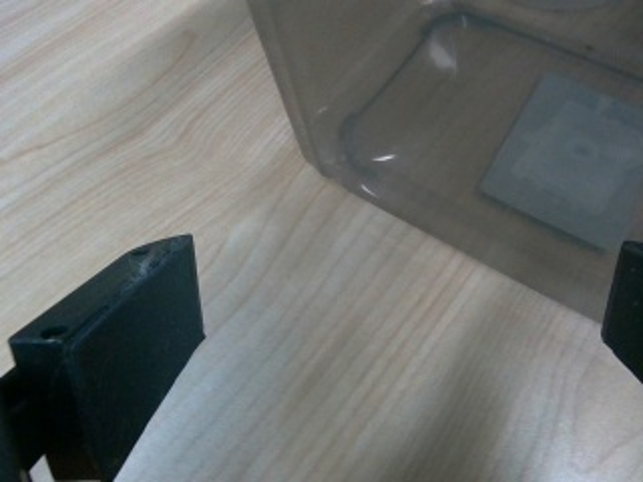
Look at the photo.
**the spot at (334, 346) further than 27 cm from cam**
No

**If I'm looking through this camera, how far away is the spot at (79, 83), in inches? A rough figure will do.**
Roughly 8 in.

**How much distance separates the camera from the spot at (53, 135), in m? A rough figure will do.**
That's 0.19 m.

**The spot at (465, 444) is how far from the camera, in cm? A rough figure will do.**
It's roughly 12 cm from the lens.

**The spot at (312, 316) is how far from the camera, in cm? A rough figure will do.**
About 14 cm from the camera.

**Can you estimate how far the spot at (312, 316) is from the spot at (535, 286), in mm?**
Roughly 75 mm in a straight line.

